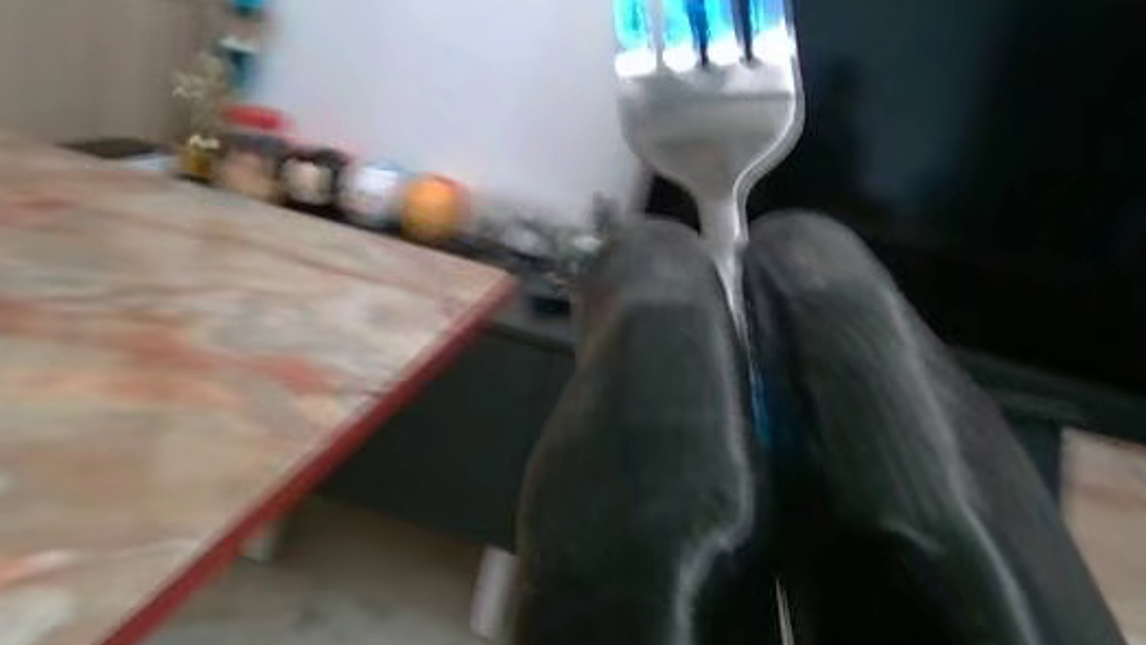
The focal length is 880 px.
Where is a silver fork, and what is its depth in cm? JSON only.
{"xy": [709, 112], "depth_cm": 11.6}
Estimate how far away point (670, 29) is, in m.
0.120
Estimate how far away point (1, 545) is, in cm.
32.8
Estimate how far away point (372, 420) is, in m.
0.536
